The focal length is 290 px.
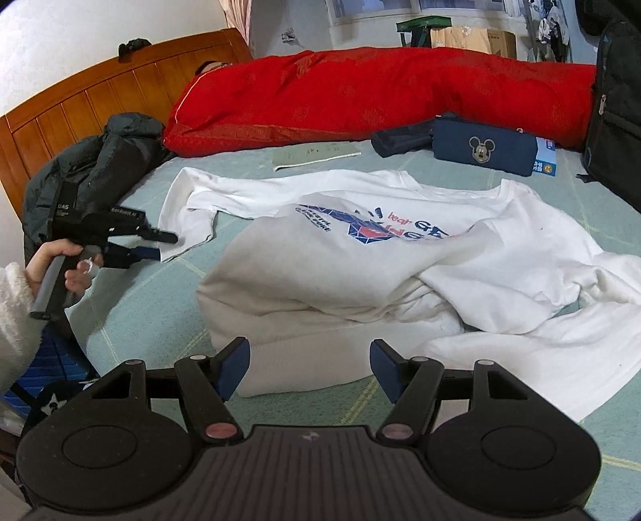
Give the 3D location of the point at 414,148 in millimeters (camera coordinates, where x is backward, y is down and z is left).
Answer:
(-534, -253, -209)

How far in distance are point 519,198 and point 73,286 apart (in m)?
0.554

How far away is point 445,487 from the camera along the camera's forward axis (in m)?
0.039

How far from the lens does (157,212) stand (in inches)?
21.37

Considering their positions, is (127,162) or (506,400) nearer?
(506,400)

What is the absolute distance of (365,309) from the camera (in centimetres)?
21.5

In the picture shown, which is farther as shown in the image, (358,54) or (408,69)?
(358,54)

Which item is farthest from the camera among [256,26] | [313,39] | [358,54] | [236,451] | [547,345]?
[313,39]

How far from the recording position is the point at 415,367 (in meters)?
0.091

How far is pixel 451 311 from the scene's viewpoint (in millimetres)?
207

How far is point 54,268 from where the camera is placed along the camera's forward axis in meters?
0.255

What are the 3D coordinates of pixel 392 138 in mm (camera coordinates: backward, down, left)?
(-536, -274, -164)

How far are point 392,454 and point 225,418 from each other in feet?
0.124

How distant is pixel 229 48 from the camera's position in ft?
4.211

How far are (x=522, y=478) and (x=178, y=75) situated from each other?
5.372ft

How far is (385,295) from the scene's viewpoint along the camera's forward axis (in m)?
0.182

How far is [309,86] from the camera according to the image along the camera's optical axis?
2.326ft

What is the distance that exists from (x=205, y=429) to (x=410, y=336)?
183 mm

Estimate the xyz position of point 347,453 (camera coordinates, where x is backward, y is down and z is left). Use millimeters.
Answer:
(-51, 35, -7)

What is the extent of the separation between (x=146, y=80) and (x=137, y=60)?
12.4cm

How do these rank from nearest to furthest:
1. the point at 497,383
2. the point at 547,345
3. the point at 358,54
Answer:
the point at 497,383, the point at 547,345, the point at 358,54

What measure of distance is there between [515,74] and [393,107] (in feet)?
1.143

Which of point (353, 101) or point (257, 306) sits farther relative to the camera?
point (353, 101)
